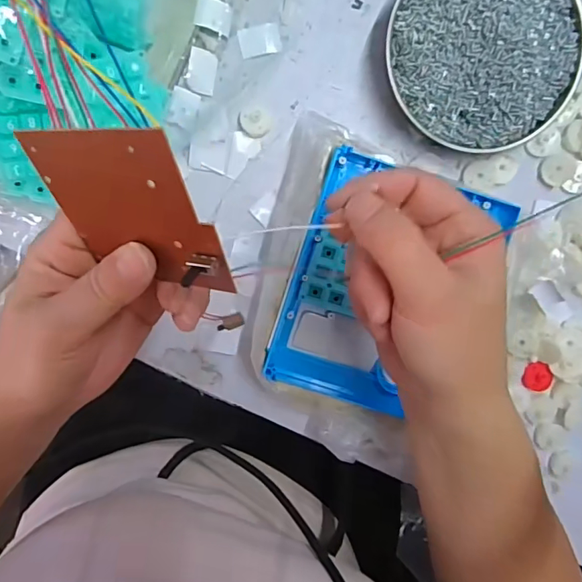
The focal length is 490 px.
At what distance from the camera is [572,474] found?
1.322 ft

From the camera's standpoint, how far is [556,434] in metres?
0.397

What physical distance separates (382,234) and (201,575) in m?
0.195

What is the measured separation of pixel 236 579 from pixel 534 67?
0.367m

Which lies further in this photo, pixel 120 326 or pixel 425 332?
pixel 120 326

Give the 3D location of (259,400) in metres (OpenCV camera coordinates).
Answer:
(-0.025, 0.085, 0.383)

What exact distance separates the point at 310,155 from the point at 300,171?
0.013 metres

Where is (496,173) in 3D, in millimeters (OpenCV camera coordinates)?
(151, -87, 366)

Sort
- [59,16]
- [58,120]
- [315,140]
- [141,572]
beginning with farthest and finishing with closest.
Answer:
[315,140], [59,16], [141,572], [58,120]

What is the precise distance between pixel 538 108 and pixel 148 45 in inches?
10.76

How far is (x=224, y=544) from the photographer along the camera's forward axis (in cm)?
27.6

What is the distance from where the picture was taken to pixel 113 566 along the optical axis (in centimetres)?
23.7

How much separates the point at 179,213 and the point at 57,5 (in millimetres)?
194

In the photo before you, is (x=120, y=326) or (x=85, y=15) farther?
(x=85, y=15)

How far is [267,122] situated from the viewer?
0.357m

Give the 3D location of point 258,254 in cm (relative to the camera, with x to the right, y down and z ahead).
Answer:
(-2.5, -2.8, 36.9)

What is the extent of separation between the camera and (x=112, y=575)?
23.2 centimetres

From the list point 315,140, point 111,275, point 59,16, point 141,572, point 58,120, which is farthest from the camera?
point 315,140

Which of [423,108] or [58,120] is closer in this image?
[58,120]

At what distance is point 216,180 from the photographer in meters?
0.360

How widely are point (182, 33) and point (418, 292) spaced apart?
10.13 inches

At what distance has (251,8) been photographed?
0.347m

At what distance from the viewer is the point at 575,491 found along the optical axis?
0.406m
